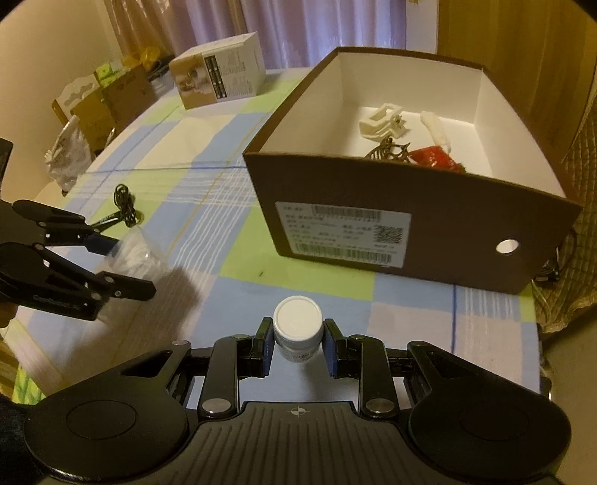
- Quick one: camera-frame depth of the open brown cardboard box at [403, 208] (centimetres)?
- 17.7 cm.
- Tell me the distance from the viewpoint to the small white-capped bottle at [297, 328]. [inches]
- 4.8 in.
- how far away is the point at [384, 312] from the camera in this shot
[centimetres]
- 22.4 cm.
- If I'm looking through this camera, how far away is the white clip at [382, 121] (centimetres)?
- 35.2 cm.
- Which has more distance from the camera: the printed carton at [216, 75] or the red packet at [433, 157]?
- The printed carton.
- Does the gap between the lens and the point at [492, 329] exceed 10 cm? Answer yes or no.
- Yes.
